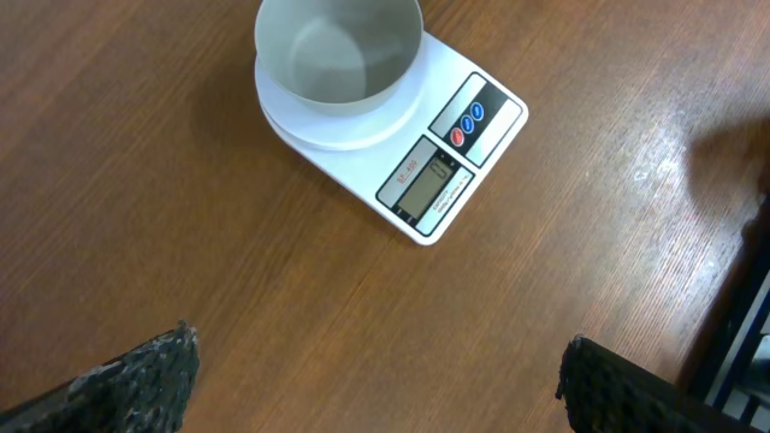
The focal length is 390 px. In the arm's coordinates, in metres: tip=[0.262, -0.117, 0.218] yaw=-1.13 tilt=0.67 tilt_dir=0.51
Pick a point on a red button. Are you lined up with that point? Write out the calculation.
Red button: pixel (458, 137)
Where the gripper would land if lowered straight down: (398, 317)
Error right in the image ≈ 0.052 m
Error up in the image ≈ 0.148 m
Image right, in the arm's axes = (cos(yaw), sin(yaw)) = (cos(-1.13), sin(-1.13)) = (0.427, -0.904)
Image up, in the arm's axes = (-sin(yaw), cos(yaw)) = (0.904, 0.427)
Move = error right × image right + error up × image up = 0.052 × (0.427, -0.904) + 0.148 × (0.904, 0.427) = (0.156, 0.016) m
Goal = tip + move = (0.262, -0.117) + (0.156, 0.016) = (0.418, -0.101) m
Distance to move = √(0.156² + 0.016²) = 0.157 m
Lined up (within 0.02 m)? 0.157 ≥ 0.02, so no
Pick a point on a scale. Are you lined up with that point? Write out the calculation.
Scale: pixel (410, 154)
Where the gripper would land if lowered straight down: (398, 317)
Error right in the image ≈ 0.011 m
Error up in the image ≈ 0.132 m
Image right, in the arm's axes = (cos(yaw), sin(yaw)) = (cos(-1.13), sin(-1.13)) = (0.427, -0.904)
Image up, in the arm's axes = (-sin(yaw), cos(yaw)) = (0.904, 0.427)
Move = error right × image right + error up × image up = 0.011 × (0.427, -0.904) + 0.132 × (0.904, 0.427) = (0.124, 0.046) m
Goal = tip + move = (0.262, -0.117) + (0.124, 0.046) = (0.386, -0.071) m
Distance to move = √(0.124² + 0.046²) = 0.132 m
Lined up (within 0.02 m)? 0.132 ≥ 0.02, so no
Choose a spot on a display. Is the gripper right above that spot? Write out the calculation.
Display: pixel (418, 197)
Where the gripper would land if lowered straight down: (398, 317)
Error right in the image ≈ 0.017 m
Error up in the image ≈ 0.096 m
Image right, in the arm's axes = (cos(yaw), sin(yaw)) = (cos(-1.13), sin(-1.13)) = (0.427, -0.904)
Image up, in the arm's axes = (-sin(yaw), cos(yaw)) = (0.904, 0.427)
Move = error right × image right + error up × image up = 0.017 × (0.427, -0.904) + 0.096 × (0.904, 0.427) = (0.094, 0.026) m
Goal = tip + move = (0.262, -0.117) + (0.094, 0.026) = (0.356, -0.091) m
Distance to move = √(0.094² + 0.026²) = 0.098 m
Lined up (within 0.02 m)? 0.098 ≥ 0.02, so no
